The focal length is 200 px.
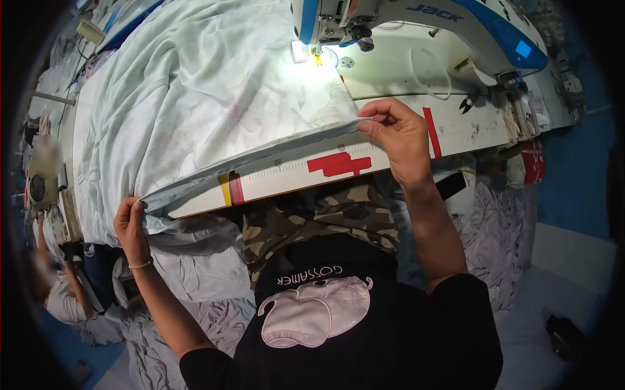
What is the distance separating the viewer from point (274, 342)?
0.18m

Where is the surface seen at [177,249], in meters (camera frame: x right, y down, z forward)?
(-0.303, 0.122, 0.345)

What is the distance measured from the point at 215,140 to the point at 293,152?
125mm

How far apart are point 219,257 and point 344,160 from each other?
1.855 feet

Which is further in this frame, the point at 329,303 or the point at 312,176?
the point at 312,176

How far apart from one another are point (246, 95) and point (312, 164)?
152 millimetres

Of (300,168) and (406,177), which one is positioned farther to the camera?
(300,168)

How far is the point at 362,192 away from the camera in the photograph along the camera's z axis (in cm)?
43.1

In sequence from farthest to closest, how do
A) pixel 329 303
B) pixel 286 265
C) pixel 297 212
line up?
pixel 297 212
pixel 286 265
pixel 329 303

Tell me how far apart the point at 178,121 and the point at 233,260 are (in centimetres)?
49.8

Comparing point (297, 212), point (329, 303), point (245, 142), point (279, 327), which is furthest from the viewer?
point (297, 212)

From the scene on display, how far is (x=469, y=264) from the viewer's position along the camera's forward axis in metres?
1.01

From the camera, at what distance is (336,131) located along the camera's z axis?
23.7 cm

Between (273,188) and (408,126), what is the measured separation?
20.9cm

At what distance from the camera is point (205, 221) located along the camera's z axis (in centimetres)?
36.4

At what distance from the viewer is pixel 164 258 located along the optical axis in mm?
585

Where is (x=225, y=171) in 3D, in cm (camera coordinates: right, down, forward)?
(-12.3, -3.0, 24.8)

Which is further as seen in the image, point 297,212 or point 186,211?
point 297,212

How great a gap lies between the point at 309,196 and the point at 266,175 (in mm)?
248

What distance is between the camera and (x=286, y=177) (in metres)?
0.30

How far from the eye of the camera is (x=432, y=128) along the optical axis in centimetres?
30.5

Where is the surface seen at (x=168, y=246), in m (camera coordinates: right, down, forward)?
(-0.310, 0.110, 0.319)

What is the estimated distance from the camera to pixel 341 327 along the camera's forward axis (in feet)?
0.63
